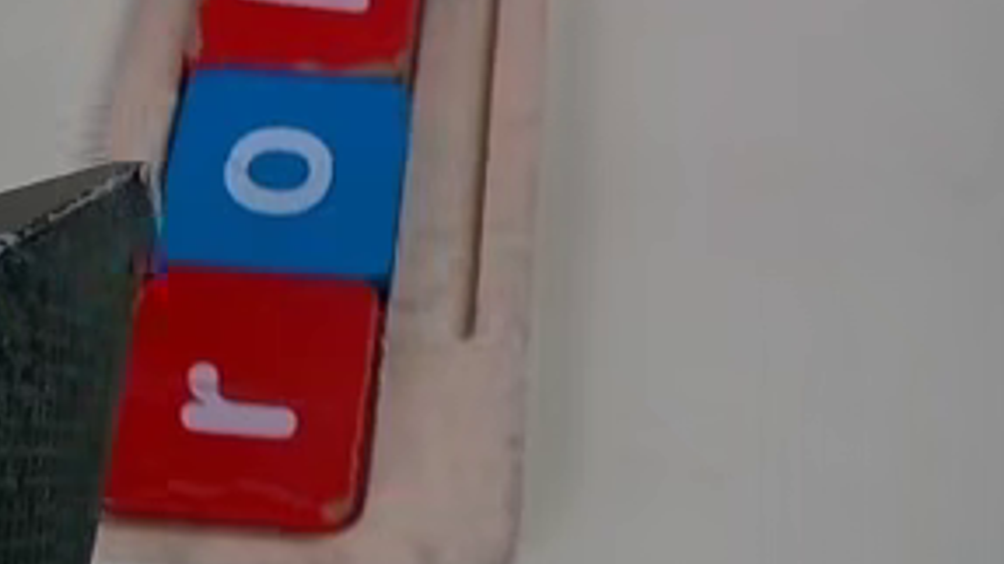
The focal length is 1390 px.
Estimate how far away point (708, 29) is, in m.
0.21
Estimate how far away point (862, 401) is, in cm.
18.2
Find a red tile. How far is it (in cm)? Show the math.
Position in the image: (243, 429)
Endpoints: (231, 522), (256, 275)
Span in the image = √((256 − 231)² + (522 − 275)²) = 248 px
Actual span ≈ 3.0 cm
Depth = focal length × actual span ÷ span in the image = 1390 × 3.0 ÷ 248 = 16.8 cm
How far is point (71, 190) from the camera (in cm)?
8.8
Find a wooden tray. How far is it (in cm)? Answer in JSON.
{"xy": [428, 541], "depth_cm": 16.2}
